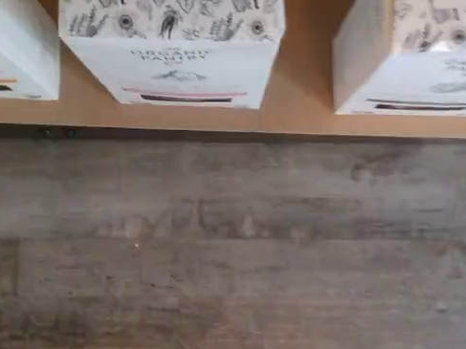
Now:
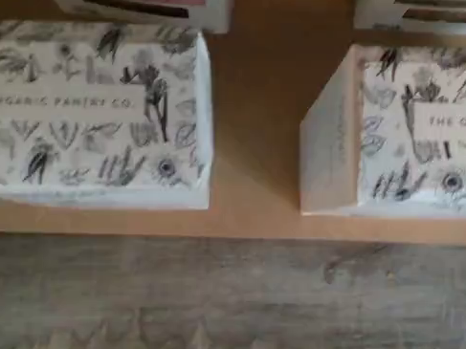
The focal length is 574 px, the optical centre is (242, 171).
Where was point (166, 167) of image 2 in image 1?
[257, 27]
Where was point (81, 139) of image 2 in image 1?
[198, 6]
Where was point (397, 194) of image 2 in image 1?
[421, 46]
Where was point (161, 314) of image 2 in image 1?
[216, 205]
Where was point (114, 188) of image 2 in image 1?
[220, 43]
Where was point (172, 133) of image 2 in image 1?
[261, 2]
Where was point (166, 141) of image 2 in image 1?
[257, 8]
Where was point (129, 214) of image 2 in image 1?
[196, 112]
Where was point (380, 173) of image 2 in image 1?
[409, 31]
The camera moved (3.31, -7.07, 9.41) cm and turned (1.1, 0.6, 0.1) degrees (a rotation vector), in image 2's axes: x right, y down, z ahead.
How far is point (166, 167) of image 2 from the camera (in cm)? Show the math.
Same point in image 1: (257, 27)
Lens distortion: small
With the camera's turn undone = (257, 27) rotated by (-1.1, -0.6, -0.1) degrees = (251, 39)
Disparity in y = 39 - 167 = -128 px
Pixels from centre = 39 - 171 = -132 px
Depth = (focal length * move down - pixels from centre * move ahead) / disparity = (574 * (-7.07) - (-132) * 9.41) / (-128) = (-4058.18 - (-1242.12)) / (-128) = -2816.06 / (-128) = 22.0 cm
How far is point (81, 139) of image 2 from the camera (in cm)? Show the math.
Same point in image 1: (198, 6)
Lens distortion: small
With the camera's turn undone = (198, 6) rotated by (-1.1, -0.6, -0.1) degrees = (192, 18)
Disparity in y = 18 - 139 = -121 px
Pixels from centre = 18 - 171 = -153 px
Depth = (focal length * move down - pixels from centre * move ahead) / disparity = (574 * (-7.07) - (-153) * 9.41) / (-121) = (-4058.18 - (-1439.73)) / (-121) = -2618.45 / (-121) = 21.6 cm
